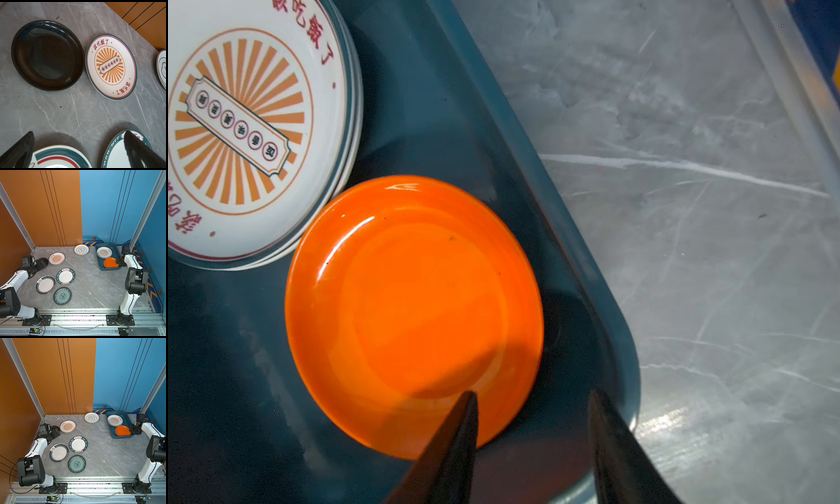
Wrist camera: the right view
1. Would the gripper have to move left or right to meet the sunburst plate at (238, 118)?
My answer: left.
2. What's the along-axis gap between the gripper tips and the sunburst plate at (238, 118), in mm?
The sunburst plate at (238, 118): 132 millimetres.
